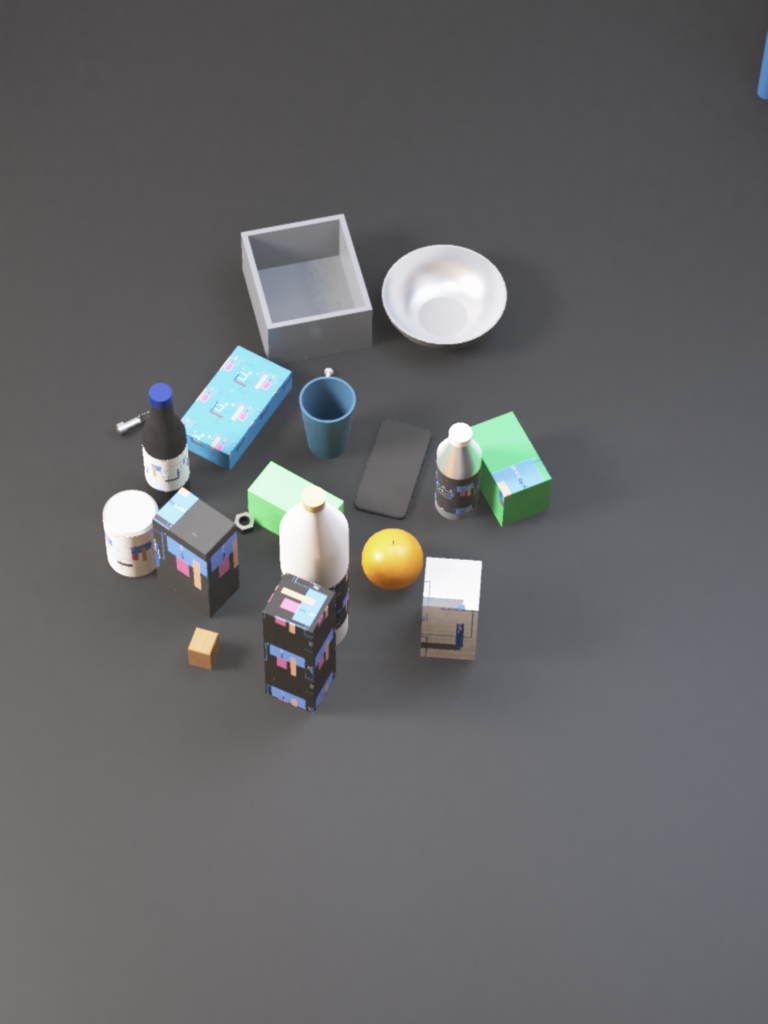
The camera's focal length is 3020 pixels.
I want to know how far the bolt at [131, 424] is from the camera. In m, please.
4.22
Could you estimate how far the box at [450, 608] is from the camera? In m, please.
3.92
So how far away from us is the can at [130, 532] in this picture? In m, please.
4.01
